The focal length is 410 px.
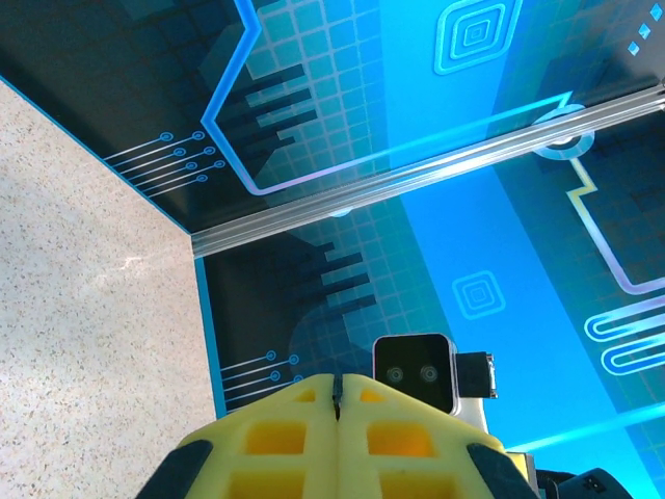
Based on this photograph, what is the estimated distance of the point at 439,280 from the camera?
73.0cm

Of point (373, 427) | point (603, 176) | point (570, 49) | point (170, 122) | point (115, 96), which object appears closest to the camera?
point (373, 427)

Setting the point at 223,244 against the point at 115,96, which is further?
the point at 223,244

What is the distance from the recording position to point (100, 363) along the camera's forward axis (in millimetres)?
416

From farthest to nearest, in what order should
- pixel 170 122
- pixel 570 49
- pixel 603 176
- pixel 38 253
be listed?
pixel 603 176
pixel 570 49
pixel 170 122
pixel 38 253

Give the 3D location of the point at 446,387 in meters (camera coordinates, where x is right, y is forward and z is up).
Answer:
(0.056, 0.199, -0.068)

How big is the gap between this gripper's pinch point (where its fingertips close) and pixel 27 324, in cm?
36.4

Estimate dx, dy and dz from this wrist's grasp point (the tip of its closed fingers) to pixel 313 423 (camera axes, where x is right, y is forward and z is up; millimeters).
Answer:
(-5, -25, 5)

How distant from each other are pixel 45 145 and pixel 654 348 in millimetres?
881

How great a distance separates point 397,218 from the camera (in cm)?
78.6

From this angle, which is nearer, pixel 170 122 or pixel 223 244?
pixel 170 122

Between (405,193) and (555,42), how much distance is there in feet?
1.121

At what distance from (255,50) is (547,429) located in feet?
2.233

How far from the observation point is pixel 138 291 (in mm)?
531

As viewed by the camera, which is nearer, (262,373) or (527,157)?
(262,373)

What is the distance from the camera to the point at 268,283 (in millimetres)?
784

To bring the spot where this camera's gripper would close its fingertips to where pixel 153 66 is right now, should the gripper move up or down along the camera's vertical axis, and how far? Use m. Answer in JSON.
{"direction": "up", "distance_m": 0.246}

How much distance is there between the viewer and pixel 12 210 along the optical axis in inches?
14.41

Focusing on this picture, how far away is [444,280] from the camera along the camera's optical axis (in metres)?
0.728

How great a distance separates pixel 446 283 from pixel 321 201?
0.284 meters

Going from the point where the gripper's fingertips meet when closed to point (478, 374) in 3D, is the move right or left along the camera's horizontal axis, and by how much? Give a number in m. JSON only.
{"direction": "right", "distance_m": 0.071}

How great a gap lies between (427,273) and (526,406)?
265 millimetres

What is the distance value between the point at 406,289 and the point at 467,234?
0.154 m

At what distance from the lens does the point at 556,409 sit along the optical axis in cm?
62.3

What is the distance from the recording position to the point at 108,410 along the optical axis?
0.408m

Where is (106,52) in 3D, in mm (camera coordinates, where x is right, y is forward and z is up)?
(-245, 435, 213)

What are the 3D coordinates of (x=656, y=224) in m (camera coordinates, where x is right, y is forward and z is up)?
(0.562, 0.694, 0.043)
